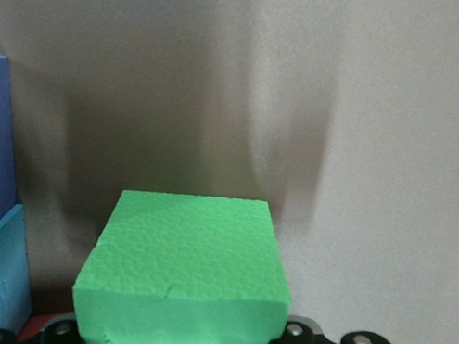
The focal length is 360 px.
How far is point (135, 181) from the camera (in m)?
0.148
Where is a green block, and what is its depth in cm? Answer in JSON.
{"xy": [182, 294], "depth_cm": 9.7}
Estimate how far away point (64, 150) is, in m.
0.143
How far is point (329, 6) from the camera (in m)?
0.124
